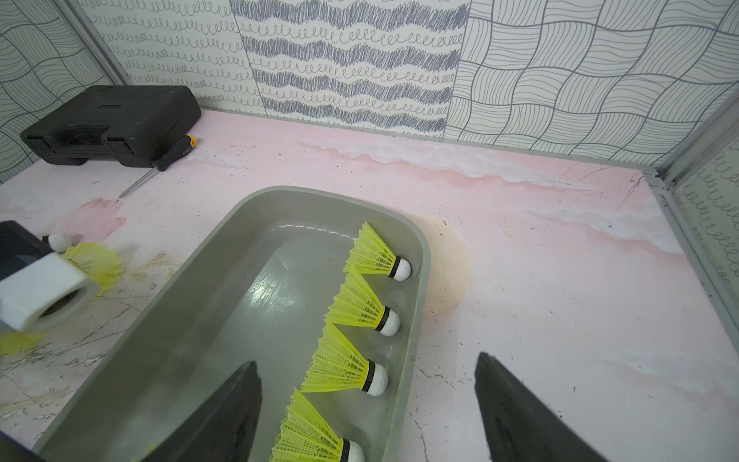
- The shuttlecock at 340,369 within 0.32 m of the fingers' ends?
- Yep.
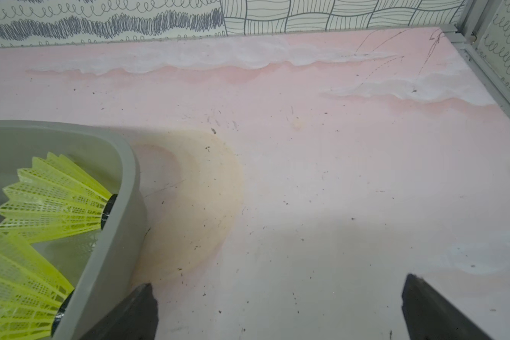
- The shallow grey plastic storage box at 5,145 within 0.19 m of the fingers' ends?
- Nope.
